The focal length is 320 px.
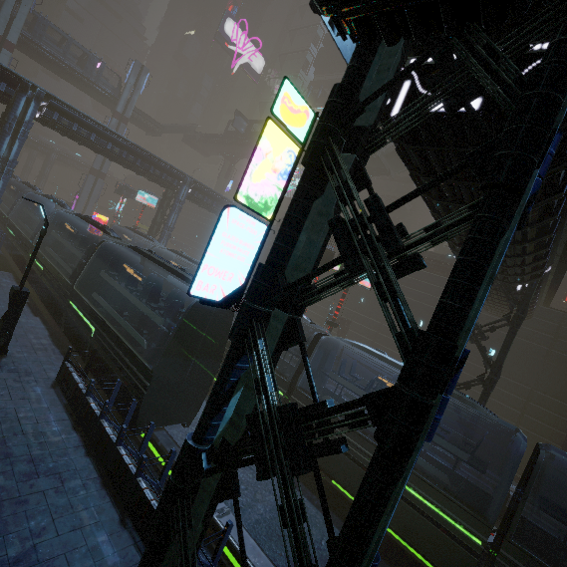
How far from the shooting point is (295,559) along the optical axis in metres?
3.75

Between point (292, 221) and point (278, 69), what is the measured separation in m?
82.6

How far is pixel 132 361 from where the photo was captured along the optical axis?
1100 centimetres

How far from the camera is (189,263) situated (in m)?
50.2

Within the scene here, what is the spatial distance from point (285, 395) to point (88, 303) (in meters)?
9.67

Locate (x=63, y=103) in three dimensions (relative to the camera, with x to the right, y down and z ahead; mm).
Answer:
(-16698, -13701, 23543)

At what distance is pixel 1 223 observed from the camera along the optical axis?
1035 inches

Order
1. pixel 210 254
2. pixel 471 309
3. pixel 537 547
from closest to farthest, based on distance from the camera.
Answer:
pixel 471 309, pixel 210 254, pixel 537 547

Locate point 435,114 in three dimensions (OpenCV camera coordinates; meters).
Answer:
(2.70, -3.03, 5.64)

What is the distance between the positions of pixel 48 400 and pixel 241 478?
727cm

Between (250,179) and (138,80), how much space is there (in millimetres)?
55246

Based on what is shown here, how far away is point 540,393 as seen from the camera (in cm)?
2340

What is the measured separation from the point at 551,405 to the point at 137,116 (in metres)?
60.6

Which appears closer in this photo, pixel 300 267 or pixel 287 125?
pixel 287 125

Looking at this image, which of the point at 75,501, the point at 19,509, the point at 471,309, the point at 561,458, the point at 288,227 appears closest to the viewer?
the point at 471,309

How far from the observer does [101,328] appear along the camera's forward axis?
501 inches

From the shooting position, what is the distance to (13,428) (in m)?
8.59

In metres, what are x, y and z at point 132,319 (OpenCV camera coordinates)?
(-7.11, 1.65, 14.86)

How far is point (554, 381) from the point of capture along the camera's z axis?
76.2 ft

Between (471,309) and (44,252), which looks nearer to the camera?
(471,309)

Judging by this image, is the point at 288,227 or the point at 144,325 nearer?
the point at 288,227

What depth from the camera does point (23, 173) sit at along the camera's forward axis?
72021 mm

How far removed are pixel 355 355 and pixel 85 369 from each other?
25.0 metres
